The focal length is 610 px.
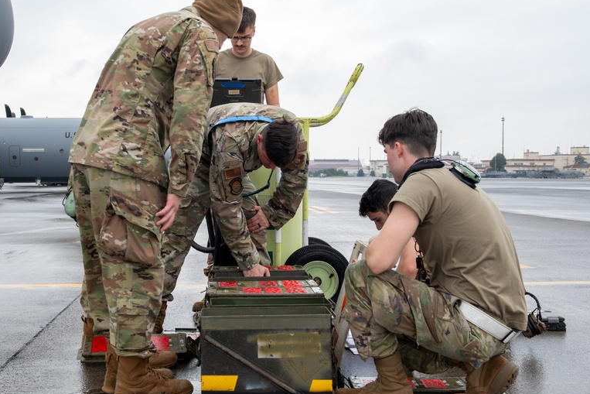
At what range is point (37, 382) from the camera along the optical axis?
339cm

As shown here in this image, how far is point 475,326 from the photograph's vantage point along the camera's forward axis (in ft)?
9.28

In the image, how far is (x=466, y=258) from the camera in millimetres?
2918

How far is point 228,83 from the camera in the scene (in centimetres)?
489

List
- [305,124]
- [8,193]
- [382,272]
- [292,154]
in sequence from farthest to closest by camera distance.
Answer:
[8,193], [305,124], [292,154], [382,272]

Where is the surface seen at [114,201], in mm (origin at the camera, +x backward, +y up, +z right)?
(-2907, -22, -870)

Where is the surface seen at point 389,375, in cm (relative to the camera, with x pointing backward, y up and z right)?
(-298, -87, 46)

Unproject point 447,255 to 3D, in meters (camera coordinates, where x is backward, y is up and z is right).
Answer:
(-2.97, -0.29, 0.74)

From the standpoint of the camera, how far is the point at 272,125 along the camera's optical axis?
144 inches

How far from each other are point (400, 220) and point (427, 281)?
3.51 feet

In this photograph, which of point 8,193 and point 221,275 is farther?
point 8,193

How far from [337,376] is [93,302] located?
145 cm

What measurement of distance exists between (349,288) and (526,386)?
4.15ft

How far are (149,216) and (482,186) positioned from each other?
1725 inches

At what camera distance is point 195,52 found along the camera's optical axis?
3006mm

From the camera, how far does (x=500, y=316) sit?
9.39 ft

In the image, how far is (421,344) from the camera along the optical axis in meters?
2.87

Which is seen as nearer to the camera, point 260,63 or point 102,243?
point 102,243

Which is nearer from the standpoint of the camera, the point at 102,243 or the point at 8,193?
the point at 102,243

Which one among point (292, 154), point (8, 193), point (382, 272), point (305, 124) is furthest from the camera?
point (8, 193)

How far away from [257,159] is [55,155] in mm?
23848

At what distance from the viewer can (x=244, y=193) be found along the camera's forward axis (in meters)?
4.27

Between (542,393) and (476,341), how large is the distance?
0.84m
